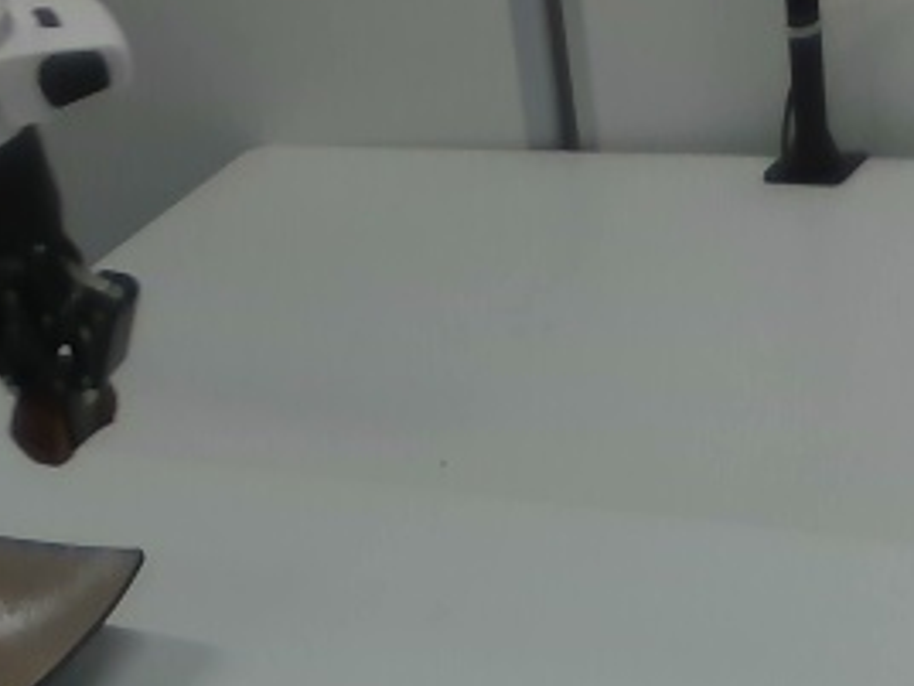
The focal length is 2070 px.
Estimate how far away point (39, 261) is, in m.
0.98
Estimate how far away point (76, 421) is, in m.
1.05
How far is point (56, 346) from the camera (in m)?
1.02
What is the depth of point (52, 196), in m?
0.98
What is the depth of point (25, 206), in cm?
95.9
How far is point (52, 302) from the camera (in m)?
1.00
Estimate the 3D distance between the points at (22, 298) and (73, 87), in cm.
11.0
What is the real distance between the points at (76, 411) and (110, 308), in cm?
8.2
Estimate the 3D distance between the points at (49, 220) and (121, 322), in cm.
6.3
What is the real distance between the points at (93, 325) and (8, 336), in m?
0.06
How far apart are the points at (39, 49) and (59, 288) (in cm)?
11.9
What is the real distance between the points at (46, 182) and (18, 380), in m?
0.12
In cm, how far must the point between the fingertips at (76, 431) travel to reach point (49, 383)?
2.8
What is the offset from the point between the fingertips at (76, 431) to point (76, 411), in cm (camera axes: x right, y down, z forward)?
0.4, -0.8, -2.9
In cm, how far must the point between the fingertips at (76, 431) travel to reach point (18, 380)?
4.4
